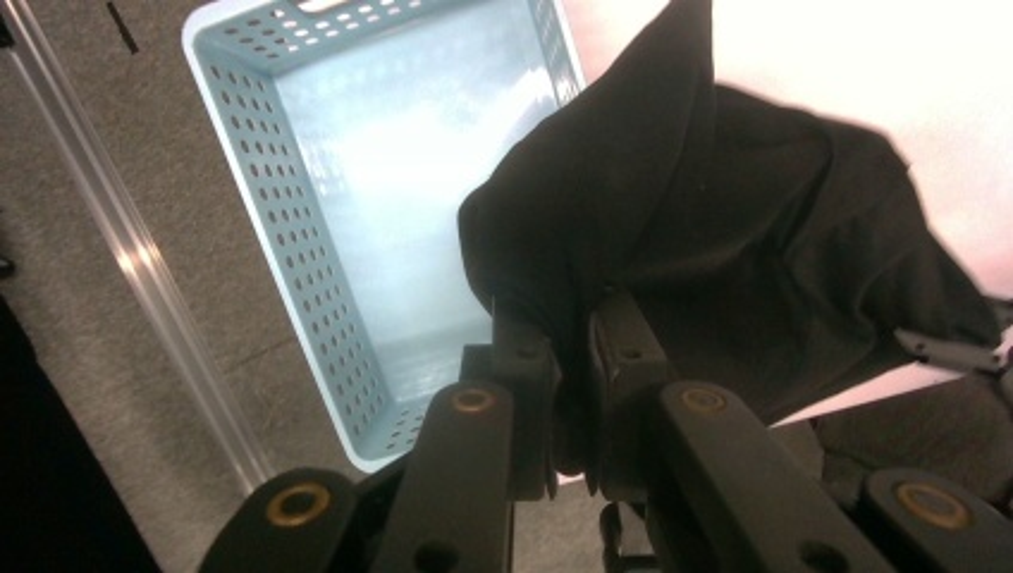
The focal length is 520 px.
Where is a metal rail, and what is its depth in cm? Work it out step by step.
Position in the image: (118, 239)
Edges: (113, 253), (149, 234)
Size in pixels = sqrt((149 - 113)**2 + (253 - 234)**2) = 41 px
True size ~ 8.7 cm
Distance = focal length * true size / size in pixels = 520 * 8.7 / 41 = 110.3 cm
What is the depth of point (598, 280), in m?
0.108
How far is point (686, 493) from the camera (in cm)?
6.2
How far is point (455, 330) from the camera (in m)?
0.403
